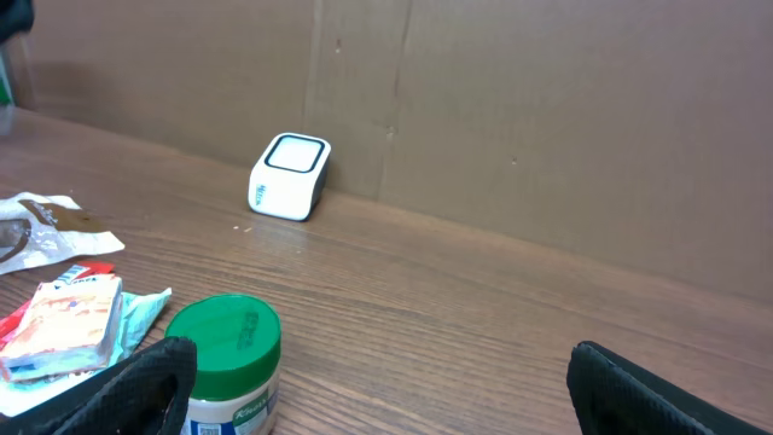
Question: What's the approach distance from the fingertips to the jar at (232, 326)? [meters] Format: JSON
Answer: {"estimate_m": 0.115}

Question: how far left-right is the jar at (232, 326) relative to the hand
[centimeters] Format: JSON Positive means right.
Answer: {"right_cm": -9.2}

